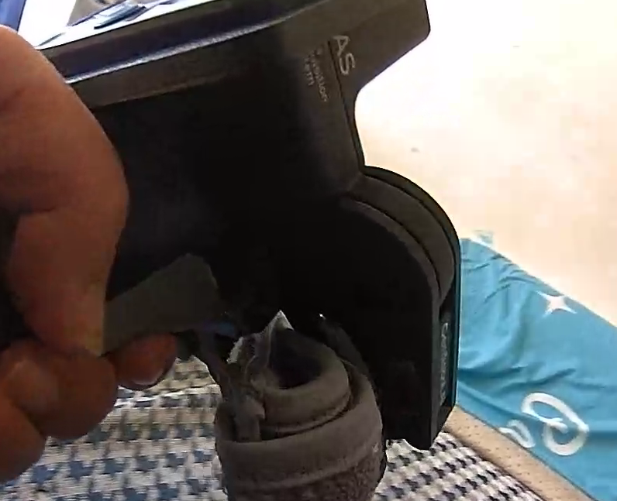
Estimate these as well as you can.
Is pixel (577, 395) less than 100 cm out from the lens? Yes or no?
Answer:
yes
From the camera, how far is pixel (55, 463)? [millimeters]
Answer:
I'd estimate 253 mm.
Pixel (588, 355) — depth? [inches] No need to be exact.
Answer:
21 in from the camera.
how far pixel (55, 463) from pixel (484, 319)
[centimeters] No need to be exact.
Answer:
About 47 cm.
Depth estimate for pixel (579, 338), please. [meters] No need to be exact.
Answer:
I'd estimate 0.55 m.
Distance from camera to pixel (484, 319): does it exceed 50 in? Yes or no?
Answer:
no
